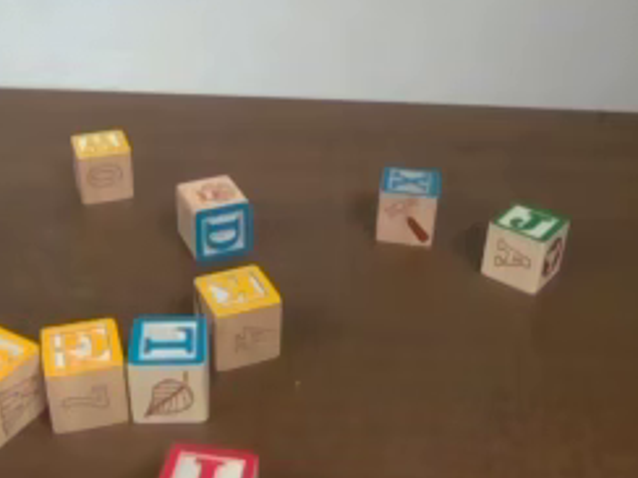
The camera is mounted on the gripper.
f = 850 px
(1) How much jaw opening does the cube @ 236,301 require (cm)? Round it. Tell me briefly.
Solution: Around 3 cm across.
